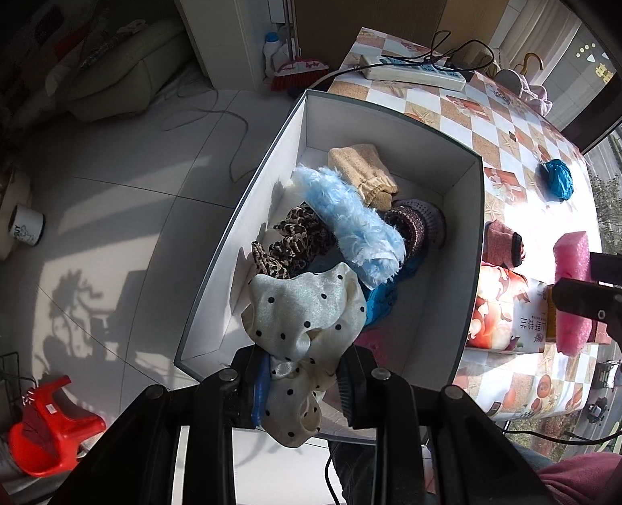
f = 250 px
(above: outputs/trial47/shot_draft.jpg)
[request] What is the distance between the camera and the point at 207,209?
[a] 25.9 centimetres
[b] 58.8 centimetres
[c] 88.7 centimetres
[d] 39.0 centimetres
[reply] c
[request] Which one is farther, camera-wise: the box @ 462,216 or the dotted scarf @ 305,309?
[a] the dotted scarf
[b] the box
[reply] b
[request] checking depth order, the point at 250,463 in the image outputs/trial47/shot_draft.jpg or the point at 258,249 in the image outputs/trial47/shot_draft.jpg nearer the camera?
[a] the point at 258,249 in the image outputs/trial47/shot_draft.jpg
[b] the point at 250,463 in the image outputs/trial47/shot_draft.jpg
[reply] a
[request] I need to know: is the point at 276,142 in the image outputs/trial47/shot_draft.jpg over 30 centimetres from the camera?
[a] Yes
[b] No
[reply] b
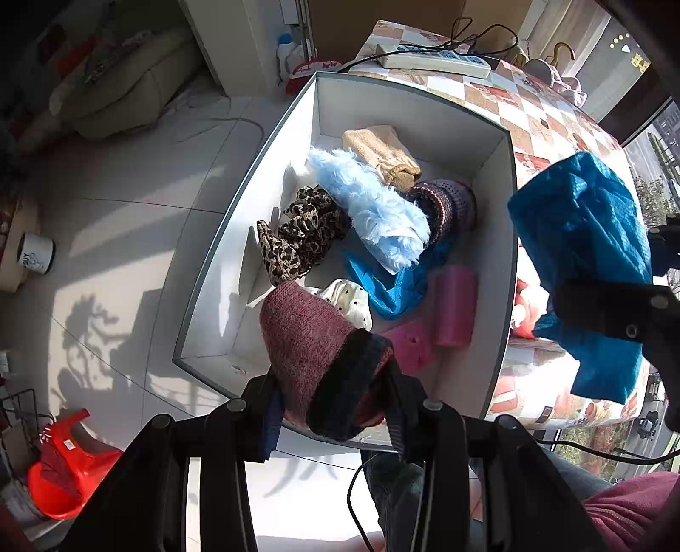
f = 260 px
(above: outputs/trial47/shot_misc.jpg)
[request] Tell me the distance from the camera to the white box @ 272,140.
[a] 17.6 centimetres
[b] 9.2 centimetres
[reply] a
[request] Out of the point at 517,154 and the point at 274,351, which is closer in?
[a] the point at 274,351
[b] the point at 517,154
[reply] a
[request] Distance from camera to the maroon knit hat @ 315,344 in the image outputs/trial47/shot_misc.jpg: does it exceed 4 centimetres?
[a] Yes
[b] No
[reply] a
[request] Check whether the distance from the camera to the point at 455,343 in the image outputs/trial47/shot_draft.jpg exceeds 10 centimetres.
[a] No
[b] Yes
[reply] b
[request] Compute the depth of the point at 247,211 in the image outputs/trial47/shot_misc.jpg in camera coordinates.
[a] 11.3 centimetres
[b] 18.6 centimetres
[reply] b
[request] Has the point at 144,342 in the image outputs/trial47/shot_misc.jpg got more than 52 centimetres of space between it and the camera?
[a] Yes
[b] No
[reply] a
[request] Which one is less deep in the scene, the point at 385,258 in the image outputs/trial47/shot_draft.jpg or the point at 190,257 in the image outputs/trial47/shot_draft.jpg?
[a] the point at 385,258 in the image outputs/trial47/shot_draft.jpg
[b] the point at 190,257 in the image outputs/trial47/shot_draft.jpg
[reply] a
